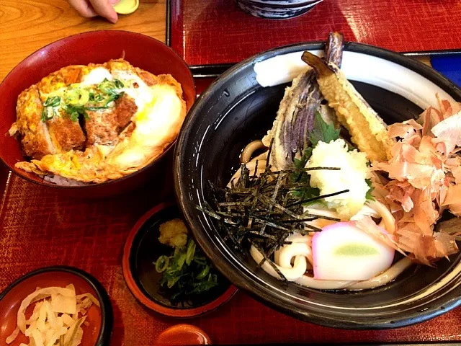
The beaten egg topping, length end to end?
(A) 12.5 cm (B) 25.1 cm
A
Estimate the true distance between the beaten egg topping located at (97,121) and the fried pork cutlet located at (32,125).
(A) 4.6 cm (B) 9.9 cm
A
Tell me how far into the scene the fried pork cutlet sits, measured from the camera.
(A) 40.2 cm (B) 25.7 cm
A
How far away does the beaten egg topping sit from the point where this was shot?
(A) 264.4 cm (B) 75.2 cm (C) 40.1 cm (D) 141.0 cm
C
